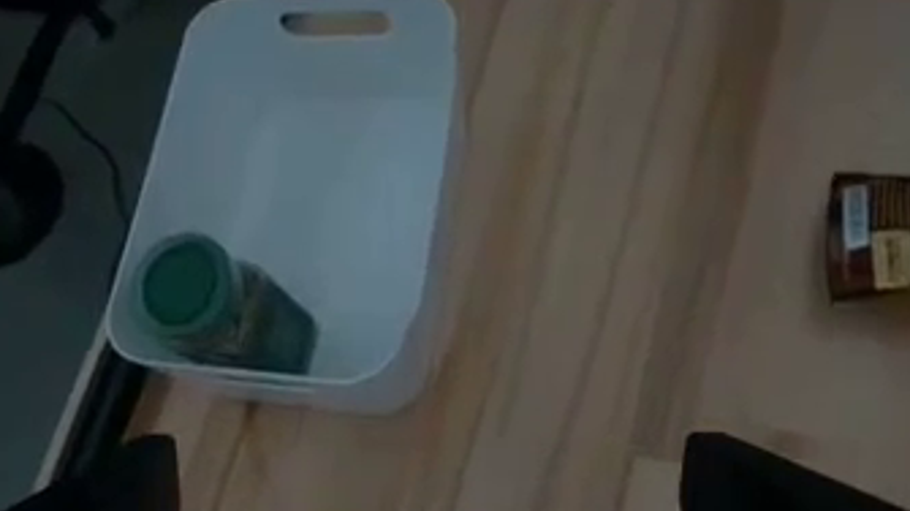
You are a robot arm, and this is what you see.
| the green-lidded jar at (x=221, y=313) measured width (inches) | 1.8 |
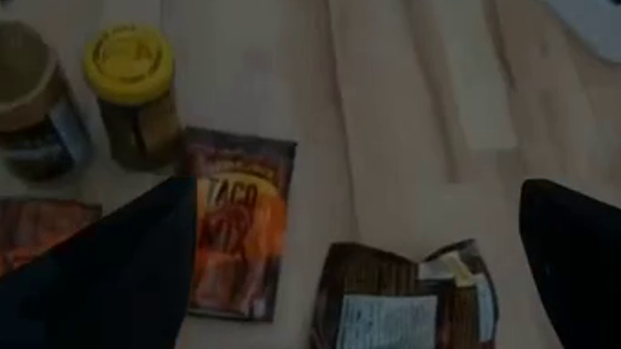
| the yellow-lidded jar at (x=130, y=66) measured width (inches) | 1.6 |
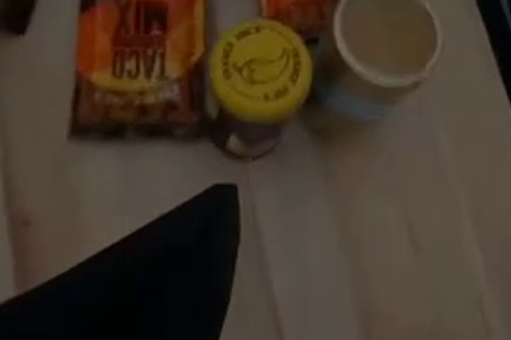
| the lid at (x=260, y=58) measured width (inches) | 1.8 |
